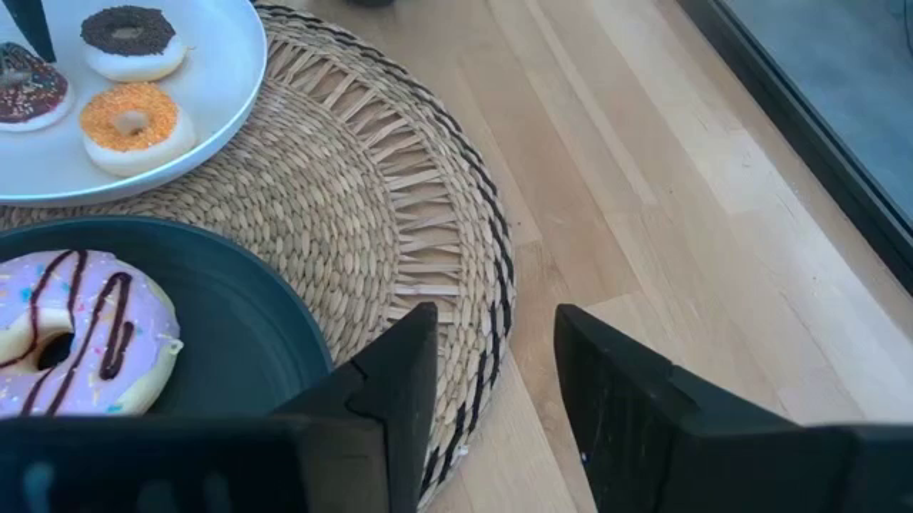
Turning the picture 90 degrees anticlockwise into portrait, which half would hold the black plate at (254, 358), the top or bottom?
[A] bottom [B] top
Answer: A
Which side should I shove the black plate at (254, 358) from, left or right, so it slides out of the frame across the closer side edge?
[A] left [B] right
Answer: B
